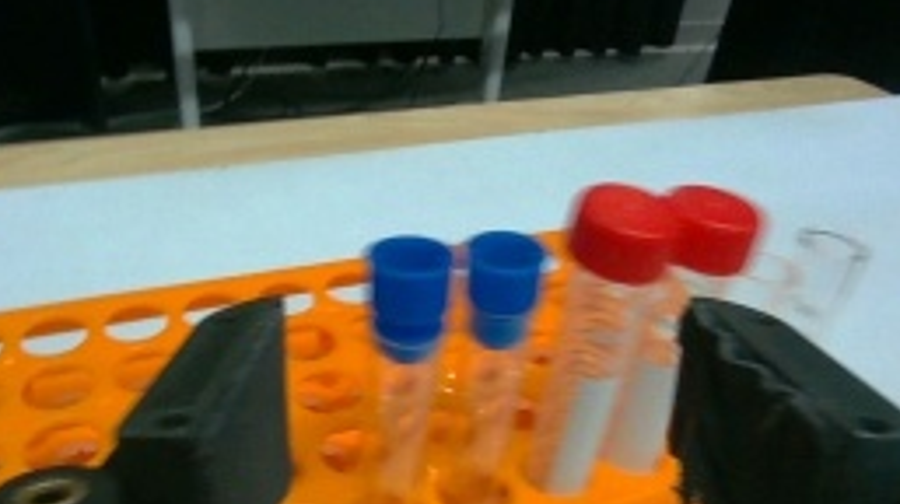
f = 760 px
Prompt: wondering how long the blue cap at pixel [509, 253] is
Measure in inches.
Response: It's about 0.9in long.

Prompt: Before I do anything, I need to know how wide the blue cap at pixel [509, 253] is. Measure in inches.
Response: Around 0.5in, I'd say.

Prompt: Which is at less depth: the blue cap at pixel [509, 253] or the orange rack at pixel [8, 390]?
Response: Pretty sure it's the blue cap.

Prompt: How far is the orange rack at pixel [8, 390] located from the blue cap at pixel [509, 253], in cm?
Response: ~13.9cm

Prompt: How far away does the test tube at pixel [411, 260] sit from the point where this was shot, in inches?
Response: Its depth is about 5.6in.

